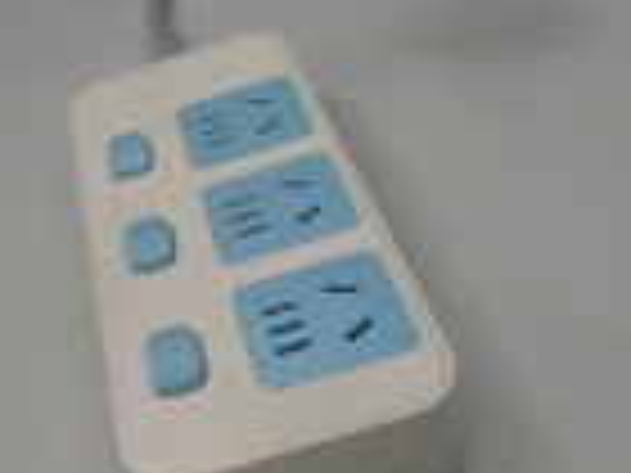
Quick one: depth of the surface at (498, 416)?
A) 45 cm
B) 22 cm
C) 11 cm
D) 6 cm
B) 22 cm
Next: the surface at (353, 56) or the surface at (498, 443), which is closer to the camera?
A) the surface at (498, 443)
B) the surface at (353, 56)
A) the surface at (498, 443)
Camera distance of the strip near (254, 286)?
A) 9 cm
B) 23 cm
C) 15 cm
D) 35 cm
B) 23 cm
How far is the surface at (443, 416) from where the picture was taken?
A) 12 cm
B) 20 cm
B) 20 cm
